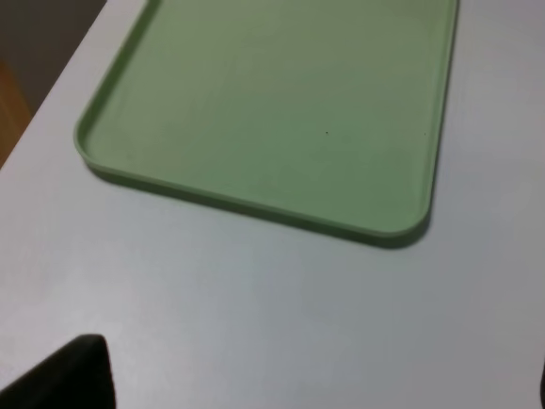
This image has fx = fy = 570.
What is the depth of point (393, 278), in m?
0.39
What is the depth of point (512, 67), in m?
0.51
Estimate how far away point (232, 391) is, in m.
0.34
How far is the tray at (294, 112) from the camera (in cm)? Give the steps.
Real size ≈ 26.7 cm
Edges: (103, 80), (439, 126)
Size in pixels = √((439 - 103)² + (126 - 80)²) = 339 px
Distance = focal length × real size / size in pixels = 570 × 26.7 / 339 = 44.9 cm
